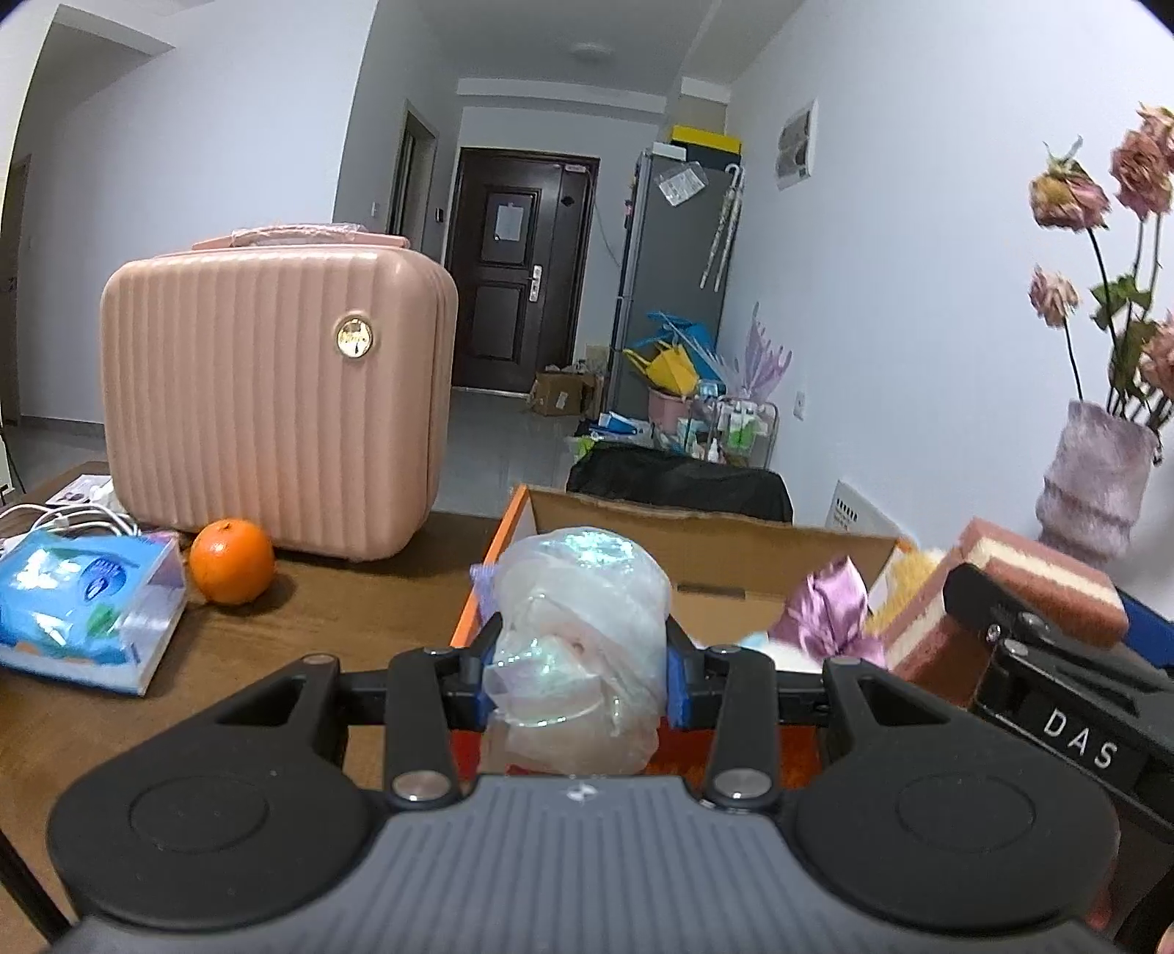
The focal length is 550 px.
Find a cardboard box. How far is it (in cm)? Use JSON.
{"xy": [556, 392], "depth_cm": 420.5}
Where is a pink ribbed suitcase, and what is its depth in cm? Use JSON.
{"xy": [275, 376], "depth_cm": 33.5}
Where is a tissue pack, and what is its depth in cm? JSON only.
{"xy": [119, 581], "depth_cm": 22.7}
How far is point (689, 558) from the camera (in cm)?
43.5
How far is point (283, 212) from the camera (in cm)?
212.7
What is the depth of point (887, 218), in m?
1.21
